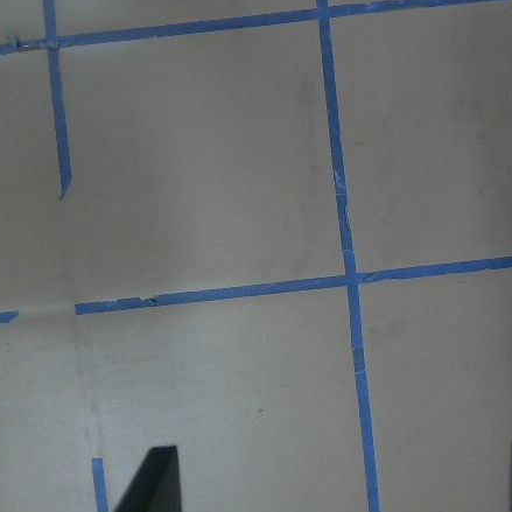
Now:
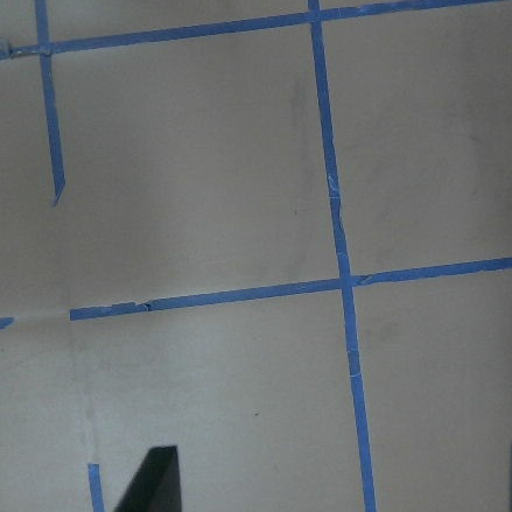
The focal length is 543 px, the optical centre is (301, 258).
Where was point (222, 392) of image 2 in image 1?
[226, 388]
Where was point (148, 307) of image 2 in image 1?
[154, 302]
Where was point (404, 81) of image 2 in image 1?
[411, 78]
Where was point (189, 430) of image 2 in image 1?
[193, 426]
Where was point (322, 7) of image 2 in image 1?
[330, 4]
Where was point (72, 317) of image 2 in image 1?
[78, 312]
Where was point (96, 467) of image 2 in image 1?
[100, 461]
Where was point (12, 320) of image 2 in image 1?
[17, 313]
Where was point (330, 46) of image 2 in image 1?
[338, 42]
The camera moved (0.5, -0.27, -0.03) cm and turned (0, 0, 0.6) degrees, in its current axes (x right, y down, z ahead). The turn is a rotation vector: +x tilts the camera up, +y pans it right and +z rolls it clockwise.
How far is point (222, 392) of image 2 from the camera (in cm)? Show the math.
In image 1: (226, 388)
Lens distortion: small
Without the rotation = (226, 388) rotated by (0, 0, -0.6) degrees = (227, 389)
Disparity in x = 227 - 222 = 5 px, too small to triangulate
Depth: about 49.2 cm
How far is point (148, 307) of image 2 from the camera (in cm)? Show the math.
In image 1: (154, 302)
Lens distortion: small
Without the rotation = (154, 302) rotated by (0, 0, -0.6) degrees = (154, 304)
Disparity in x = 154 - 148 = 6 px, too small to triangulate
Depth: about 49.1 cm
